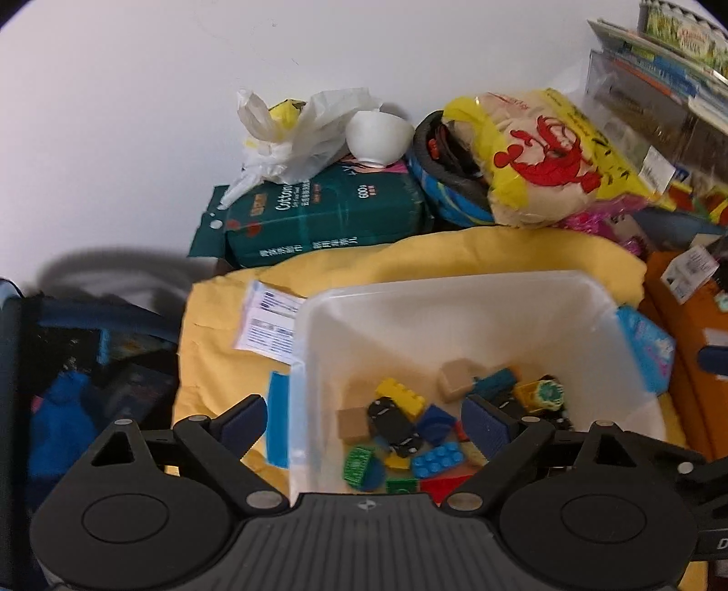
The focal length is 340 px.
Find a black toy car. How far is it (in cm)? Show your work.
Pixel: (392, 424)
Edges: (382, 437), (406, 417)
Size in pixels = √((406 − 382)² + (437 − 417)²) = 31 px
Physical size ≈ 2.9 cm
Depth = focal length × physical size ÷ size in pixels = 340 × 2.9 ÷ 31 = 31.8 cm
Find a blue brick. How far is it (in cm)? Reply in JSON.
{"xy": [437, 458], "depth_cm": 30.3}
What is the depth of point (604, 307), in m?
0.247
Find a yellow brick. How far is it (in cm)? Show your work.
Pixel: (400, 396)
Edges: (379, 384), (422, 412)
Size in pixels = √((422 − 379)² + (412 − 384)²) = 51 px
Physical size ≈ 5.3 cm
Depth = focal length × physical size ÷ size in pixels = 340 × 5.3 ÷ 51 = 35.3 cm
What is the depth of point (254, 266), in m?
0.472
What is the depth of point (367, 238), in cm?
44.9
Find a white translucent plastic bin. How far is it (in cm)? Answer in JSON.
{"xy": [455, 308], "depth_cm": 29.0}
